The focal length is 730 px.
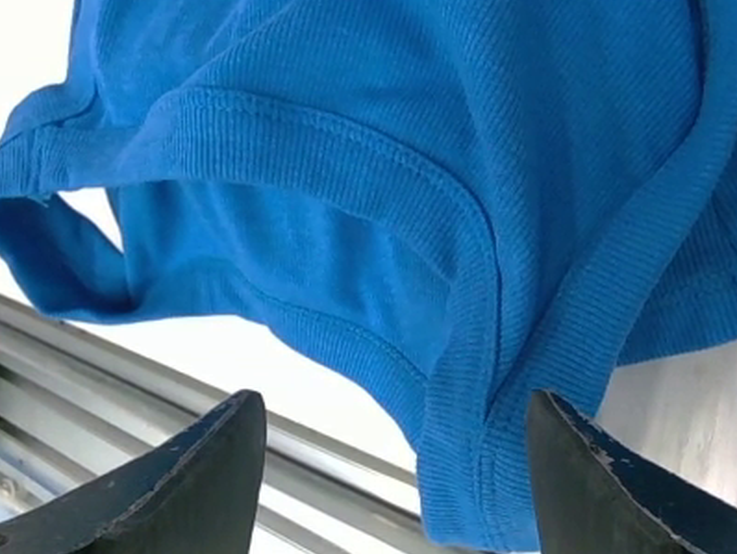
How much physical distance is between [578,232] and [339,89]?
0.07 metres

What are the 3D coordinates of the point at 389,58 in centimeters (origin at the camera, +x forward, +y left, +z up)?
(18.7, -0.6, 5.6)

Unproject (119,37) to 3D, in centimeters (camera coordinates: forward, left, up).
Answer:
(23.9, 8.0, 7.6)

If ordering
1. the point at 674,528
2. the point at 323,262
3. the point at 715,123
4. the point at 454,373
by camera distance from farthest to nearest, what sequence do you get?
the point at 323,262, the point at 454,373, the point at 715,123, the point at 674,528

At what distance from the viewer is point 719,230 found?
0.563 feet

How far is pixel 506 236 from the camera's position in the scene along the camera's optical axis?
0.17 metres

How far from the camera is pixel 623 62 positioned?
16.8 centimetres

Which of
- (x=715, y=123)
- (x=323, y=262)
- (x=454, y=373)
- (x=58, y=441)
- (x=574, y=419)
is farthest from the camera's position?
(x=58, y=441)

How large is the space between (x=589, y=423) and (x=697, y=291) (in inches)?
2.70

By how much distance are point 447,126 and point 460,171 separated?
0.01m

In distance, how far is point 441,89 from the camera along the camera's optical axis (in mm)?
186

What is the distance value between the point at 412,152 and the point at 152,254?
0.14m

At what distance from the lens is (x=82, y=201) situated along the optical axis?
352 mm

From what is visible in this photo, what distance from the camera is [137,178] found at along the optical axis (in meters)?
0.22

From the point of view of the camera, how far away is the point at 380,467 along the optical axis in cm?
25.3

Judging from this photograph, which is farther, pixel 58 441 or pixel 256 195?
pixel 58 441

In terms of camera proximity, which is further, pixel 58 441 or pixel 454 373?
pixel 58 441

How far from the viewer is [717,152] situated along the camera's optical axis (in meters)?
0.15

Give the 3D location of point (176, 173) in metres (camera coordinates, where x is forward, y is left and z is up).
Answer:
(0.200, 0.051, 0.028)

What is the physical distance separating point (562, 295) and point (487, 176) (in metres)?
0.03

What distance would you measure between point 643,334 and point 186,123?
13.1 cm

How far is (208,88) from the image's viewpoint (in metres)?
0.19

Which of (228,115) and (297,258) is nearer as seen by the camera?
(228,115)
